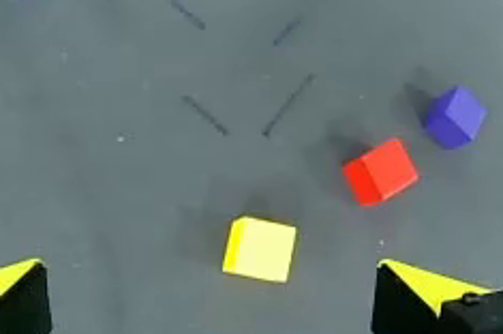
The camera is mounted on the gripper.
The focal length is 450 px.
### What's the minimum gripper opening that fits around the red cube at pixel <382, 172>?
About 4.1 cm

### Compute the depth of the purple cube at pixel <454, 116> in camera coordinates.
About 28.3 cm

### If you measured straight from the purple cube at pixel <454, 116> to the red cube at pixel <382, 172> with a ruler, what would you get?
About 7.5 cm

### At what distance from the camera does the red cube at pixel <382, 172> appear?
About 25.9 cm

